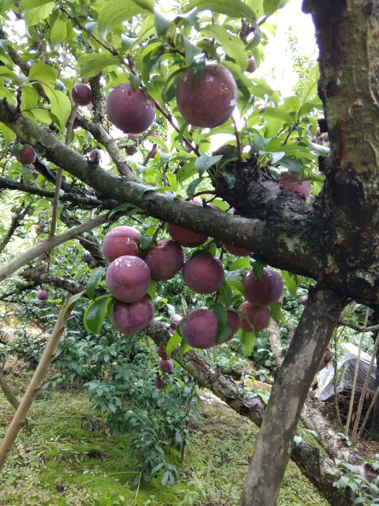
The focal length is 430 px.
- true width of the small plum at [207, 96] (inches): 2
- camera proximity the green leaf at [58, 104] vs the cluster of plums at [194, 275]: cluster of plums
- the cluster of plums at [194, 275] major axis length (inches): 7
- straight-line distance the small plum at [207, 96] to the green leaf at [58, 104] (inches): 10
